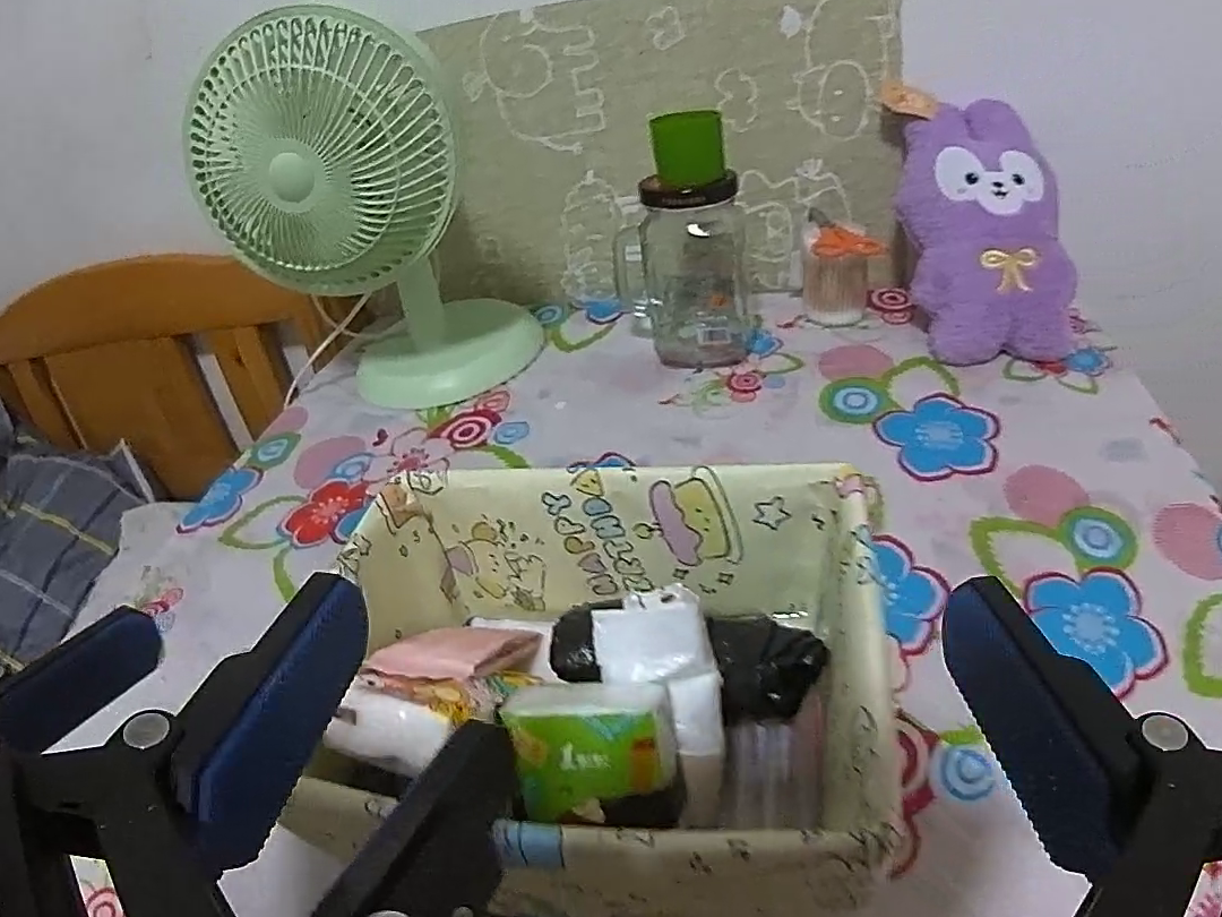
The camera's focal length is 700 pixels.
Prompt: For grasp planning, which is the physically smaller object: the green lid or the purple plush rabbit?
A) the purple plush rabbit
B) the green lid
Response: B

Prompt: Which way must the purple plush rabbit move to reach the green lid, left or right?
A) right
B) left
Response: B

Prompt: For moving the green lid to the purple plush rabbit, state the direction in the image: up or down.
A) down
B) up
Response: A

